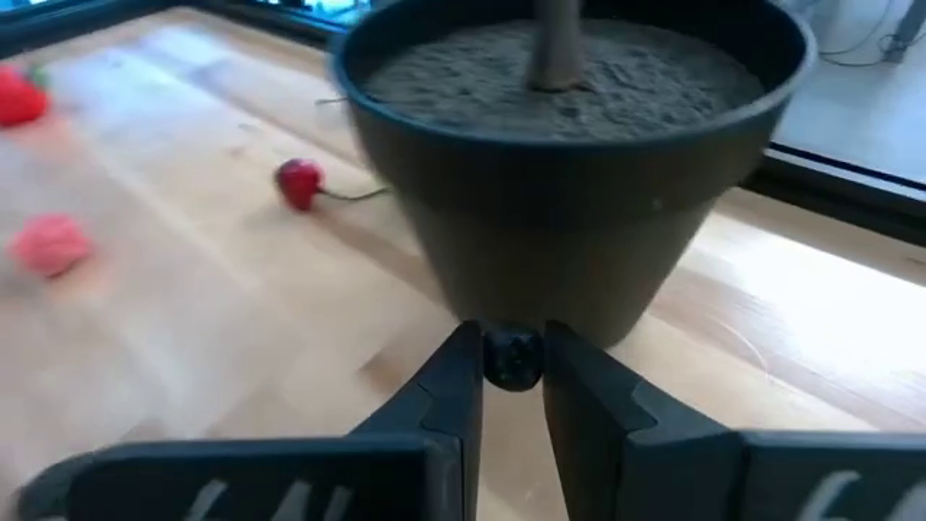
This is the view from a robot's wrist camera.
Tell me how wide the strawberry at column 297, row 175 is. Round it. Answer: 0.02 metres
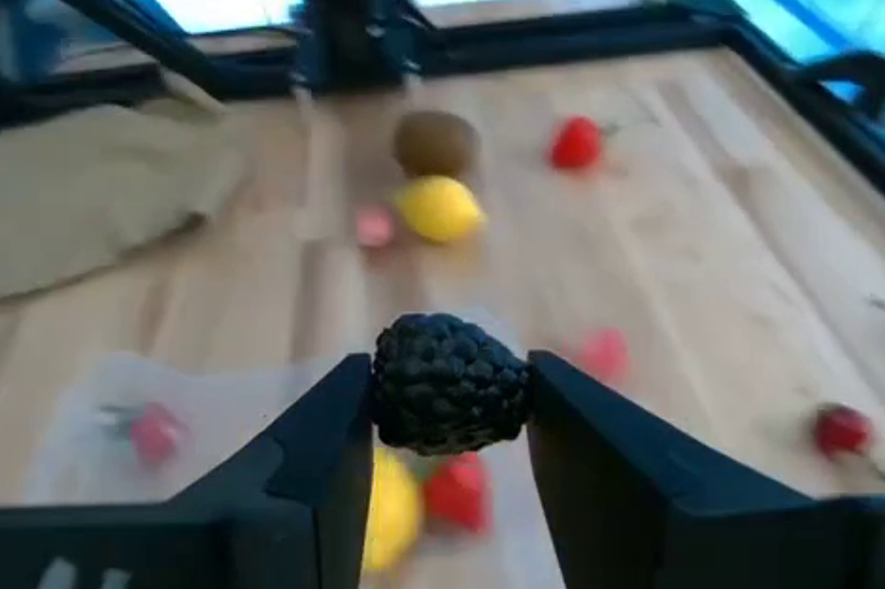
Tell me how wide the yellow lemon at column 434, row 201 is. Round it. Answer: 0.05 metres
